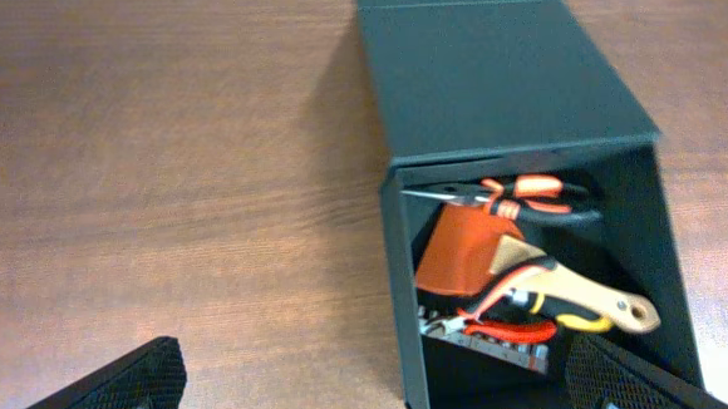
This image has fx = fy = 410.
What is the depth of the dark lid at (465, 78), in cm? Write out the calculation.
Physical size ≈ 19.1 cm
Edge pixels: (374, 87), (608, 64)
Size in pixels = √((608 - 374)² + (87 - 64)²) = 235 px
Depth = focal length · physical size / size in pixels = 410 · 19.1 / 235 = 33.3 cm
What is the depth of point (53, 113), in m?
0.335
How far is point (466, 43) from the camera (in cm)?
33.9
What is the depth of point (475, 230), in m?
0.332
